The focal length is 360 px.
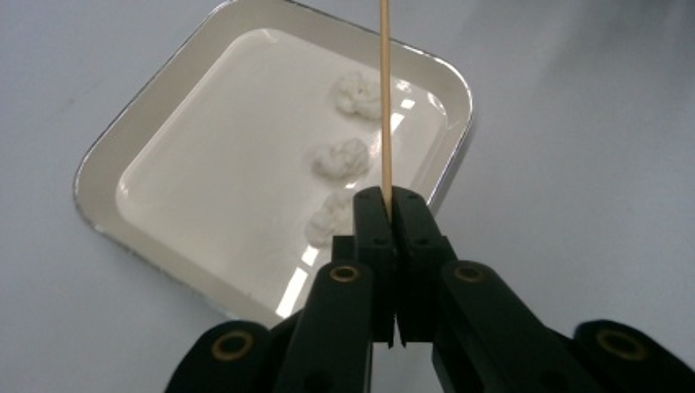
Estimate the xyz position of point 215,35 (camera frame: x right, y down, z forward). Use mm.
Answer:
(-74, -90, 197)

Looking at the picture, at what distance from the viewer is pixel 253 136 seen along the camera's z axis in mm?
184

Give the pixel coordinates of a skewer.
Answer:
(384, 97)

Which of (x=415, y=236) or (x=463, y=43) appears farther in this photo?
(x=463, y=43)

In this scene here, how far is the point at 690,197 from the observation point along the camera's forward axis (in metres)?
0.165

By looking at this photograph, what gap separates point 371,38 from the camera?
0.184 meters

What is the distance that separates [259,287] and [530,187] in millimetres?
135

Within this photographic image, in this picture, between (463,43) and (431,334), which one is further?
(463,43)

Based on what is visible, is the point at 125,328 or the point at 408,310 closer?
the point at 408,310

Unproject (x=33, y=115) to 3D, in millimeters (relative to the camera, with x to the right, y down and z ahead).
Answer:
(-175, -45, 197)

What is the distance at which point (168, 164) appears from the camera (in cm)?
18.1

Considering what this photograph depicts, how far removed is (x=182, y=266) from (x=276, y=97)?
9.8 centimetres

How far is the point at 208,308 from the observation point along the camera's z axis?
0.515ft

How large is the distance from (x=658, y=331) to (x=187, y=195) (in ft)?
0.710

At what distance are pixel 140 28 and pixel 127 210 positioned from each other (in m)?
0.120

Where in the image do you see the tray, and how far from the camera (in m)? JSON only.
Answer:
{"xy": [164, 99], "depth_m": 0.185}

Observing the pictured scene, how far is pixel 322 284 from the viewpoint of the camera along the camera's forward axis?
0.224 feet

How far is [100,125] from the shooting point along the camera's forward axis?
19.2 centimetres

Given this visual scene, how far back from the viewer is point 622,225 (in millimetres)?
162
